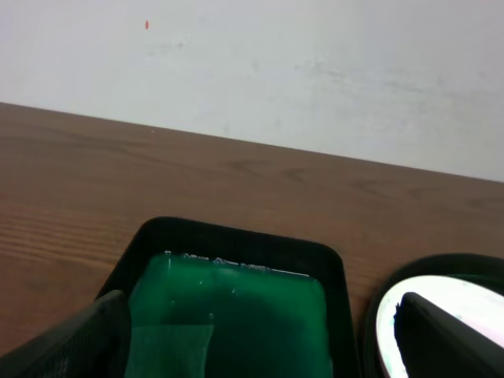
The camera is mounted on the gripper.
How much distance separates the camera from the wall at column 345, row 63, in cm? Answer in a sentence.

The depth of the wall at column 345, row 63 is 55.4 cm.

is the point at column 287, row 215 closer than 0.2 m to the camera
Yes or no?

no

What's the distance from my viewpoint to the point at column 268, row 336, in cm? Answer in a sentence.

In camera coordinates, the point at column 268, row 336 has a depth of 27.5 cm.

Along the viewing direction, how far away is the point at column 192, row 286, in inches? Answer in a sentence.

Measured from the camera, the point at column 192, row 286 is 12.2 in away.

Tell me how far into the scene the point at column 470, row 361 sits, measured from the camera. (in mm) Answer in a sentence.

From the viewpoint of this photo, the point at column 470, row 361 is 63 mm away.

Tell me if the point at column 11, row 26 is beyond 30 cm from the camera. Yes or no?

yes

